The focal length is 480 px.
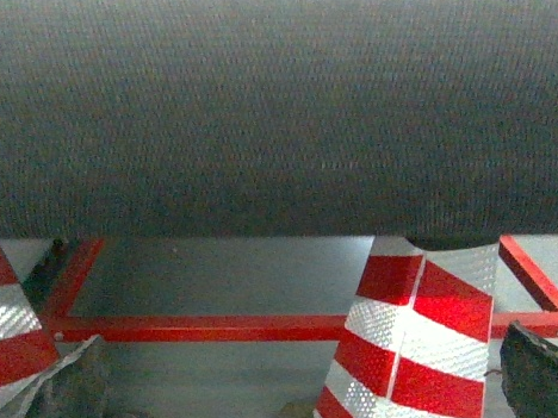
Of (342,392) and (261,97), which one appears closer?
(261,97)

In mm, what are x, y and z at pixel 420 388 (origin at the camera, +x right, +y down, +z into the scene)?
(176, 225, 591)

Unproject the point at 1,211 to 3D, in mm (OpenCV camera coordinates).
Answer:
(-87, 1, 148)

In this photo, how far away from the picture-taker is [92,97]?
0.134 m

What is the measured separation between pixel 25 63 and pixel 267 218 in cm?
8.3

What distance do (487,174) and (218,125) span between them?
8.1 cm

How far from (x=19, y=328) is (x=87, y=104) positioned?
1.771ft

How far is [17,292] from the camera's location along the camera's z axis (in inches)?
22.23

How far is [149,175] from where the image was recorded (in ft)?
0.468

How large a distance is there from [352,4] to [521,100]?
2.16 inches

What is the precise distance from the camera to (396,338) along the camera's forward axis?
0.570 meters

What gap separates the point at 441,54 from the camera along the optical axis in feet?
0.457

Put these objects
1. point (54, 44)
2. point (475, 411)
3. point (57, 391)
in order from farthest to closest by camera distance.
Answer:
1. point (475, 411)
2. point (54, 44)
3. point (57, 391)

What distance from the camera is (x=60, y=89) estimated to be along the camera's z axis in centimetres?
13.4

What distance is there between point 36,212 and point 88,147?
31mm

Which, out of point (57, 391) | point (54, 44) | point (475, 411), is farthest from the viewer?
point (475, 411)

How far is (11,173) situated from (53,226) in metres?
0.022

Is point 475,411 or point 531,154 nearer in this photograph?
point 531,154

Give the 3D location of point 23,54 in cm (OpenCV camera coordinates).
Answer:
(-7.1, -4.3, 13.5)

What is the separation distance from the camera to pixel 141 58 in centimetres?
13.5

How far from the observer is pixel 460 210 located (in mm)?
154

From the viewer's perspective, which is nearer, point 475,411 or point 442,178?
point 442,178

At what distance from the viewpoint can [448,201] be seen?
0.153 meters
